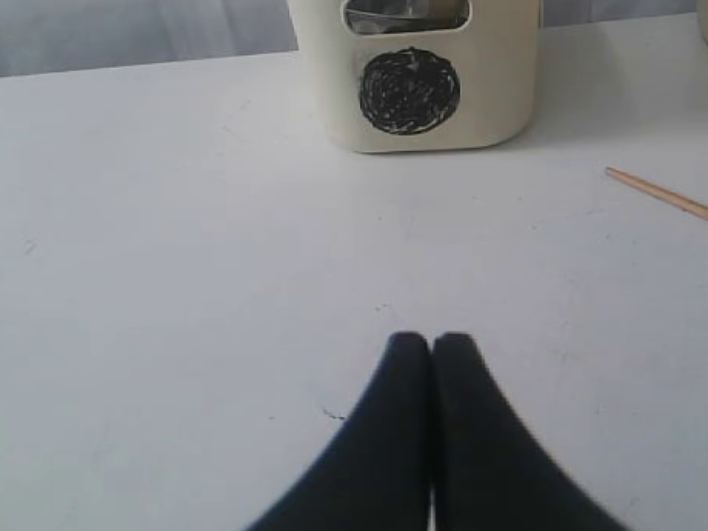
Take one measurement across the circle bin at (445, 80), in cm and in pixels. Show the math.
Real size: about 15.7 cm
Edge pixels: (291, 15), (539, 4)
Size in the image = sqrt((539 - 291)^2 + (15 - 4)^2) = 248 px
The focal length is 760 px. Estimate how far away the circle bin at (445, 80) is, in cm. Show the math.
Distance = focal length * real size / size in the image = 760 * 15.7 / 248 = 48.1 cm
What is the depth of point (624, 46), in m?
0.660
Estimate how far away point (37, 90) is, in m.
0.694
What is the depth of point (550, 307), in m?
0.383
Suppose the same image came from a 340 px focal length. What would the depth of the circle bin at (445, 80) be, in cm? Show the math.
Distance = focal length * real size / size in the image = 340 * 15.7 / 248 = 21.5 cm
